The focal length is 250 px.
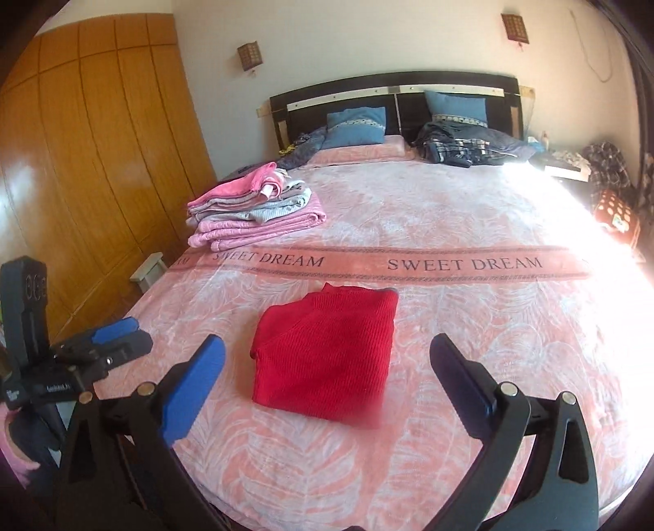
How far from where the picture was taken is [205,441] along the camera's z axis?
12.49 inches

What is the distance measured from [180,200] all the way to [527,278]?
237.7 centimetres

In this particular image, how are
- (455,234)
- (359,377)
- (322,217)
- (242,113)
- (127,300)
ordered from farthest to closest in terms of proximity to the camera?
1. (242,113)
2. (127,300)
3. (322,217)
4. (455,234)
5. (359,377)

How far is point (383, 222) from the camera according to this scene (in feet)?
2.553

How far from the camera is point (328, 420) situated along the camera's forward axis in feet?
1.102

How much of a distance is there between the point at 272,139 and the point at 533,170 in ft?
6.509

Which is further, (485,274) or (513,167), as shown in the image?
(513,167)

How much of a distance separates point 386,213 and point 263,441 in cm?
74.5

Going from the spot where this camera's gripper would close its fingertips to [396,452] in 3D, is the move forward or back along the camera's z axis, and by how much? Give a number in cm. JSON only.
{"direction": "forward", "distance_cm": 14.3}

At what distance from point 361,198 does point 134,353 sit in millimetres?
928

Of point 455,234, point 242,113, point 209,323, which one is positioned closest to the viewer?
point 209,323

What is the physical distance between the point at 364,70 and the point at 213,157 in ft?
5.476

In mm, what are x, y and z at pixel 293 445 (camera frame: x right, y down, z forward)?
(-53, 269, 309)

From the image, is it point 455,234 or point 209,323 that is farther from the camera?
point 455,234

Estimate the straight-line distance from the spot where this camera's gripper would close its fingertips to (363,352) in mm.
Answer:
264

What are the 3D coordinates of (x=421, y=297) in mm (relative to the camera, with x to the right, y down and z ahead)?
(196, 62, 502)

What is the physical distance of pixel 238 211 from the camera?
0.802 m

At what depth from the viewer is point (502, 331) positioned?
1.236ft

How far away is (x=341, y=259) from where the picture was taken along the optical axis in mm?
662

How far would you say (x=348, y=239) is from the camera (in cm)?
73.6

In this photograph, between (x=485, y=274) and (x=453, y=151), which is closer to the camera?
(x=485, y=274)

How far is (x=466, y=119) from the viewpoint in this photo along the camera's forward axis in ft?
4.008

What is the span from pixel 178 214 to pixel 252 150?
0.882 metres

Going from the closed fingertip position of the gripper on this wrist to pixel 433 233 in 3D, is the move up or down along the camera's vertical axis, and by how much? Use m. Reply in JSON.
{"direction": "up", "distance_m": 0.135}

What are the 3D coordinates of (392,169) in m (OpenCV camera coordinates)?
(0.331, -0.505, 1.194)

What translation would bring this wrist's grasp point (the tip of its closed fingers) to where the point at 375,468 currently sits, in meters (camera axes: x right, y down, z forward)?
(0.063, 0.240, 0.130)

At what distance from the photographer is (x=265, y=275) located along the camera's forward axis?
2.220 ft
